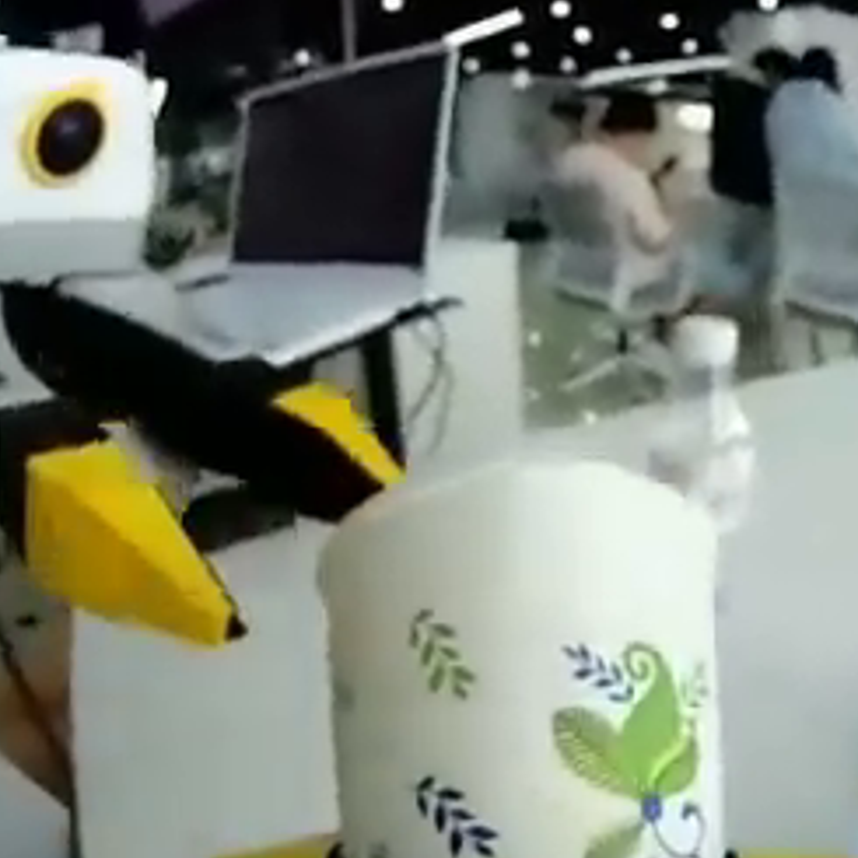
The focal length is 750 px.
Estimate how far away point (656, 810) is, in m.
0.09
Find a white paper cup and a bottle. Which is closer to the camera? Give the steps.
White paper cup: at (523, 607), depth ≈ 9.0 cm
Bottle: at (702, 450), depth ≈ 38.5 cm
Depths: 9.0 < 38.5
Answer: white paper cup
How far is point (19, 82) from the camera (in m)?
0.13
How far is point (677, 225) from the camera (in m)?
2.65
